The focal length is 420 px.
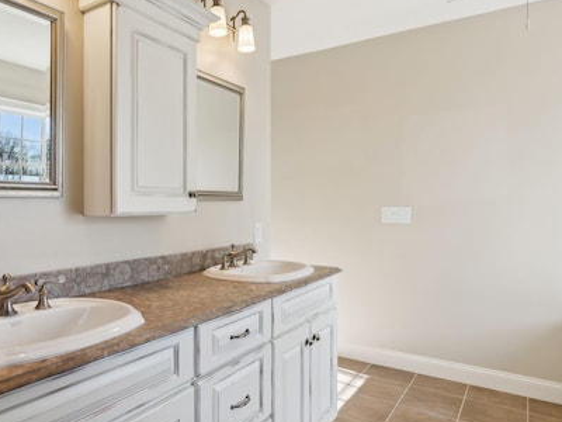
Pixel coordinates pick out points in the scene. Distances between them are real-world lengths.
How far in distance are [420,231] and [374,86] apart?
3.73ft

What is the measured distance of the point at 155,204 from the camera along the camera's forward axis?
161cm

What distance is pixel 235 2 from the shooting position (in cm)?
229

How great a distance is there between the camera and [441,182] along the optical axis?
3.06 metres

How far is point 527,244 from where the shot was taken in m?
2.86

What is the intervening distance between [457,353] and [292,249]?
1406 millimetres

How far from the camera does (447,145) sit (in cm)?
303

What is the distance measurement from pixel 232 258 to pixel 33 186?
1042mm

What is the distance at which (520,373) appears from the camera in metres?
2.89

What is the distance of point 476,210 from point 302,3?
1781mm

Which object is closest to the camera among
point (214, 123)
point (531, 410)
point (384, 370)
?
point (214, 123)

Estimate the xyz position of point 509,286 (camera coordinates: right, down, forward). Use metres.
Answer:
(1.47, 0.49, 2.91)

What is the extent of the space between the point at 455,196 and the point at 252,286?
1887mm

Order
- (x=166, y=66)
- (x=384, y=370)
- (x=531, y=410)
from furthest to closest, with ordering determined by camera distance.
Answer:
(x=384, y=370) → (x=531, y=410) → (x=166, y=66)

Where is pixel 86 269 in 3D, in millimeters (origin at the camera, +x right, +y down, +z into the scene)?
(-718, 214, 1475)

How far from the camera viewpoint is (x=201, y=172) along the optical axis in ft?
6.83

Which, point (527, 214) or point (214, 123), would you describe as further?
point (527, 214)

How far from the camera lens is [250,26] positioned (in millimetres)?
2207

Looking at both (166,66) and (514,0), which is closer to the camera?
(166,66)

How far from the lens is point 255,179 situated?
2.52 metres

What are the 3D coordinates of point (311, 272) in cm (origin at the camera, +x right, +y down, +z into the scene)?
(14, 29, 203)

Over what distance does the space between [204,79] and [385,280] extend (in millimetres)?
2050
